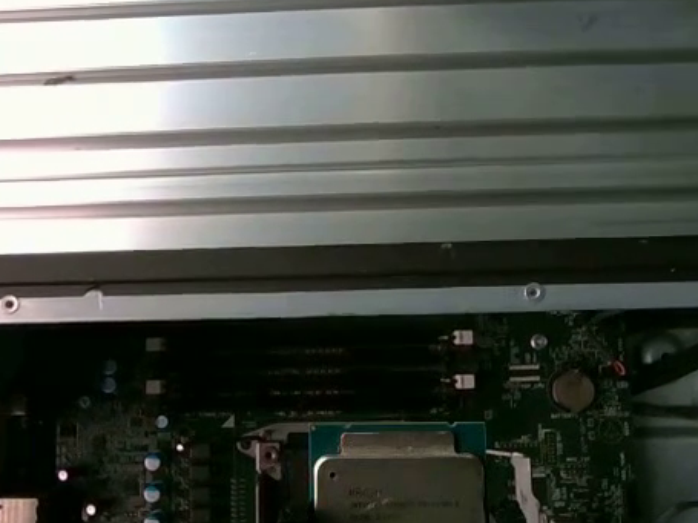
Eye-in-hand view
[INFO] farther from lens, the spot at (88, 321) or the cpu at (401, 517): spot at (88, 321)
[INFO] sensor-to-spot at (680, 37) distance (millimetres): 341
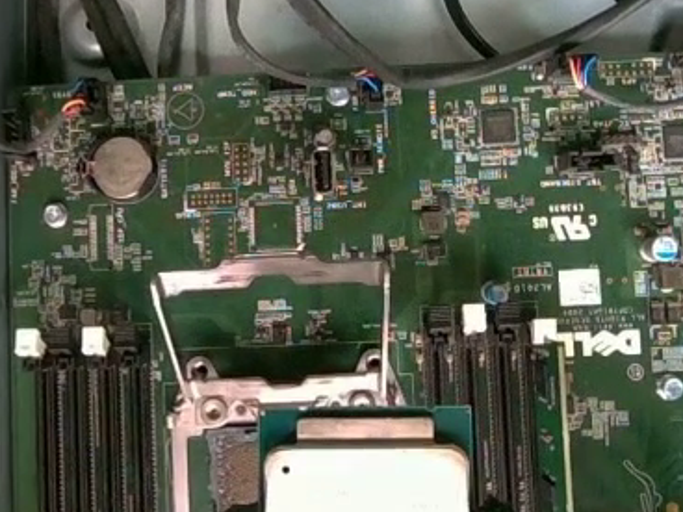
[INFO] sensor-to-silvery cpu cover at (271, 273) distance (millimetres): 235
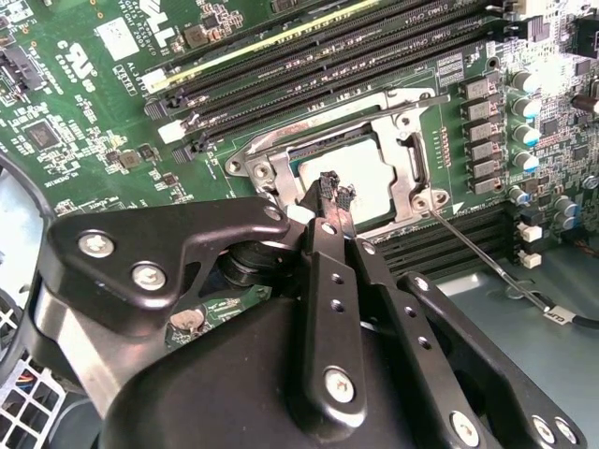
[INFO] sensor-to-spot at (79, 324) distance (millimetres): 69
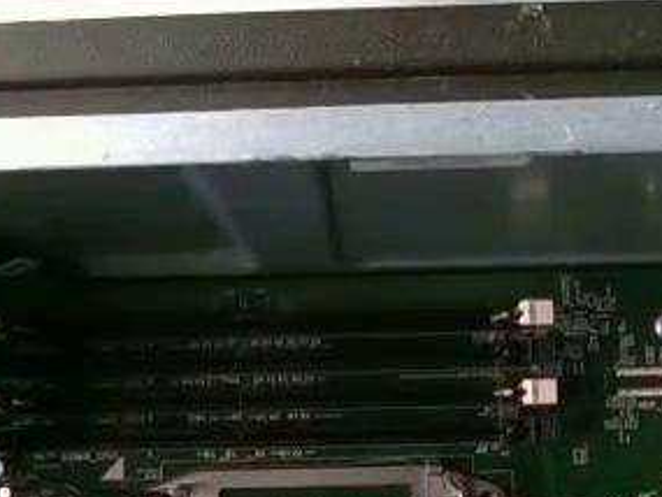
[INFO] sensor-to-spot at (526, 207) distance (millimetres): 189
